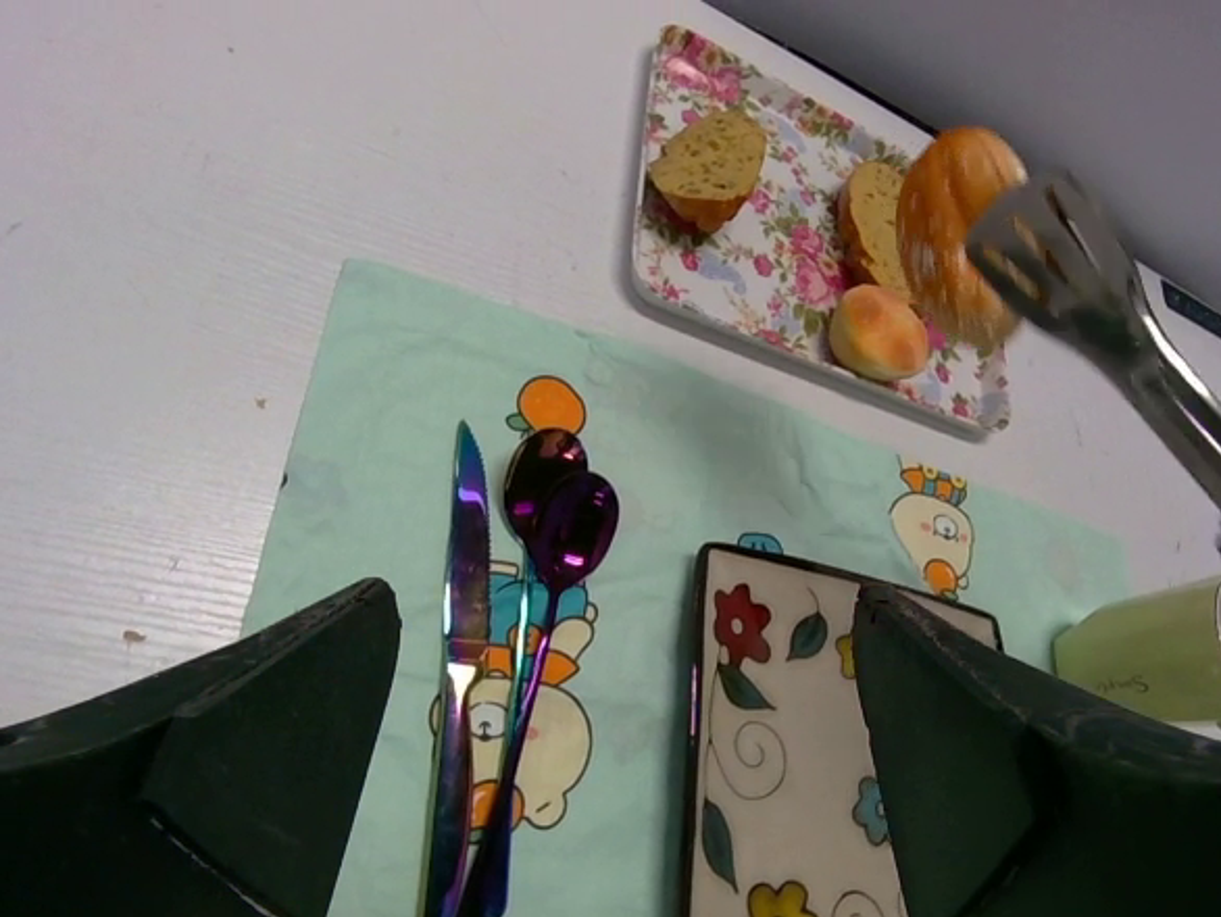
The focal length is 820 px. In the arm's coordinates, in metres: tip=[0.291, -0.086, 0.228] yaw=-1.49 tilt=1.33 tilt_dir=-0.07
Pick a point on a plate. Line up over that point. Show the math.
Plate: pixel (803, 836)
Going straight down, the gripper lands at: (362, 737)
Offset right in the image ~ 0.209 m
Offset up in the image ~ -0.034 m
Image right, in the arm's axes = (cos(yaw), sin(yaw)) = (cos(-1.49), sin(-1.49)) = (0.081, -0.997)
Image up, in the arm's axes = (-sin(yaw), cos(yaw)) = (0.997, 0.081)
Move = offset right * image right + offset up * image up = 0.209 * (0.081, -0.997) + (-0.034) * (0.997, 0.081) = (-0.017, -0.211) m
Goal = tip + move = (0.291, -0.086) + (-0.017, -0.211) = (0.274, -0.297) m
Distance to move = sqrt((-0.017)**2 + (-0.211)**2) = 0.212 m
Lined up to begin with (within 0.02 m)? 0.212 >= 0.02, so no
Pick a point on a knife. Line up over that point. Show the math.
Knife: pixel (463, 649)
Going straight down, the gripper lands at: (362, 737)
Offset right in the image ~ 0.036 m
Offset up in the image ~ 0.038 m
Image right, in the arm's axes = (cos(yaw), sin(yaw)) = (cos(-1.49), sin(-1.49)) = (0.081, -0.997)
Image up, in the arm's axes = (-sin(yaw), cos(yaw)) = (0.997, 0.081)
Move = offset right * image right + offset up * image up = 0.036 * (0.081, -0.997) + 0.038 * (0.997, 0.081) = (0.041, -0.033) m
Goal = tip + move = (0.291, -0.086) + (0.041, -0.033) = (0.332, -0.119) m
Distance to move = sqrt(0.041**2 + (-0.033)**2) = 0.053 m
Lined up to begin with (within 0.02 m)? 0.053 >= 0.02, so no
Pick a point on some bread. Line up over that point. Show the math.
Bread: pixel (949, 209)
Going straight down, the gripper lands at: (362, 737)
Offset right in the image ~ 0.158 m
Offset up in the image ~ 0.191 m
Image right, in the arm's axes = (cos(yaw), sin(yaw)) = (cos(-1.49), sin(-1.49)) = (0.081, -0.997)
Image up, in the arm's axes = (-sin(yaw), cos(yaw)) = (0.997, 0.081)
Move = offset right * image right + offset up * image up = 0.158 * (0.081, -0.997) + 0.191 * (0.997, 0.081) = (0.203, -0.142) m
Goal = tip + move = (0.291, -0.086) + (0.203, -0.142) = (0.494, -0.228) m
Distance to move = sqrt(0.203**2 + (-0.142)**2) = 0.248 m
Lined up to begin with (within 0.02 m)? 0.248 >= 0.02, so no
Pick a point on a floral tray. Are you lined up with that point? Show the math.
Floral tray: pixel (761, 274)
Going straight down, the gripper lands at: (362, 737)
Offset right in the image ~ 0.196 m
Offset up in the image ~ 0.289 m
Image right, in the arm's axes = (cos(yaw), sin(yaw)) = (cos(-1.49), sin(-1.49)) = (0.081, -0.997)
Image up, in the arm's axes = (-sin(yaw), cos(yaw)) = (0.997, 0.081)
Move = offset right * image right + offset up * image up = 0.196 * (0.081, -0.997) + 0.289 * (0.997, 0.081) = (0.304, -0.172) m
Goal = tip + move = (0.291, -0.086) + (0.304, -0.172) = (0.595, -0.258) m
Distance to move = sqrt(0.304**2 + (-0.172)**2) = 0.349 m
Lined up (within 0.02 m)? 0.349 >= 0.02, so no
